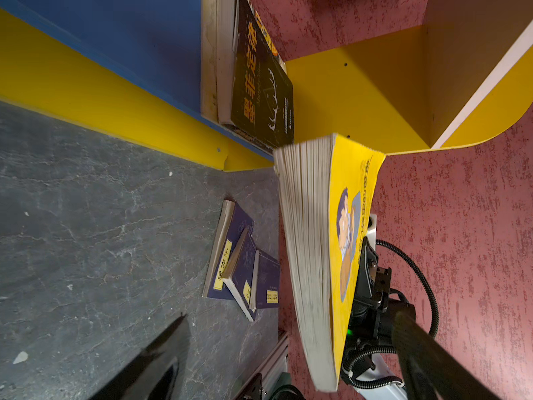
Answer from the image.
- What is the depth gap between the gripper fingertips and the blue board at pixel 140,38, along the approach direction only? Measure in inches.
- 6 in
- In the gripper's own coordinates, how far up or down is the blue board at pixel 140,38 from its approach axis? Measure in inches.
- up 4 in
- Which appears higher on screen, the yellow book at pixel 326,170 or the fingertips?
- the yellow book at pixel 326,170
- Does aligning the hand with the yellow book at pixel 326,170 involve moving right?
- yes
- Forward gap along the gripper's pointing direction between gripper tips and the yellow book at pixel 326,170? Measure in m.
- 0.05 m
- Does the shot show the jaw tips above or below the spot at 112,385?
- above
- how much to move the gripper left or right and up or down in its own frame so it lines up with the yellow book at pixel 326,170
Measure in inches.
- right 1 in, then up 2 in
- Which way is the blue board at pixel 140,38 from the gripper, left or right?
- left
